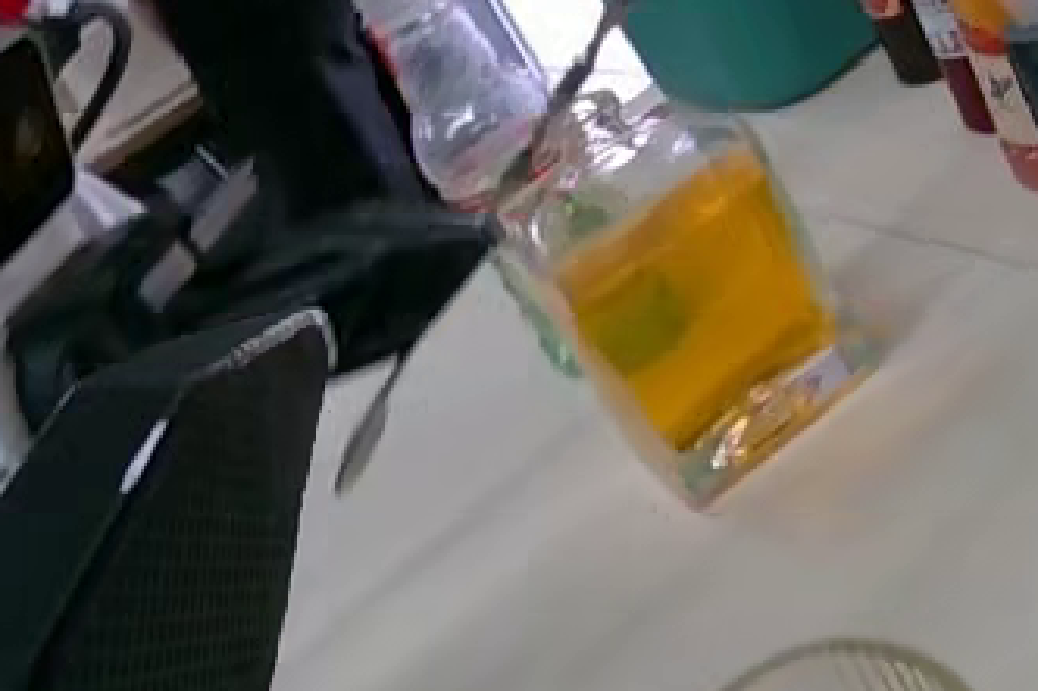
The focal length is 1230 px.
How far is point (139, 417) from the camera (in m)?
0.070
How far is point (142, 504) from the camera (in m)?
0.065
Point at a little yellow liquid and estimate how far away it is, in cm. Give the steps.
Position in the image: (695, 301)
Edge pixels: (610, 365), (795, 242)
Apparent size = sqrt((795 - 610)^2 + (365 - 242)^2) = 222 px
Real size: about 7.6 cm
Depth = focal length * real size / apparent size = 1230 * 7.6 / 222 = 42.1 cm
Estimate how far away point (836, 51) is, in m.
0.672
